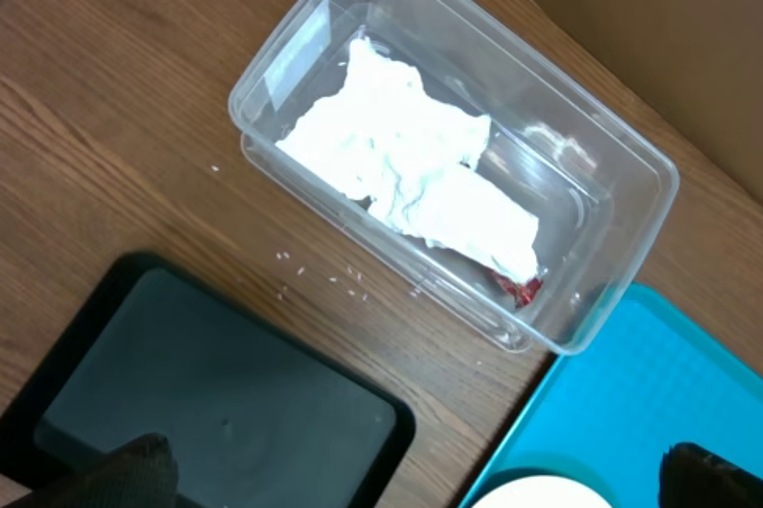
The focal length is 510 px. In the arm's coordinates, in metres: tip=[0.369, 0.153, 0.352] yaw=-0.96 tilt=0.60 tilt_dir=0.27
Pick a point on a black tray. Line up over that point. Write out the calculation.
Black tray: at (166, 364)
Where the gripper would land: (329, 361)
Error right in the picture ~ -0.132 m
Error up in the picture ~ -0.003 m
Picture right, in the arm's axes = (cos(yaw), sin(yaw)) = (cos(-0.96), sin(-0.96)) = (0.574, -0.819)
Picture up, in the arm's axes = (-sin(yaw), cos(yaw)) = (0.819, 0.574)
Move = error right * picture right + error up * picture up = -0.132 * (0.574, -0.819) + (-0.003) * (0.819, 0.574) = (-0.078, 0.106) m
Target = tip + move = (0.369, 0.153) + (-0.078, 0.106) = (0.291, 0.259) m
Length of the move = sqrt((-0.078)**2 + 0.106**2) = 0.132 m
Lined up before moving (within 0.02 m)? 0.132 >= 0.02, so no
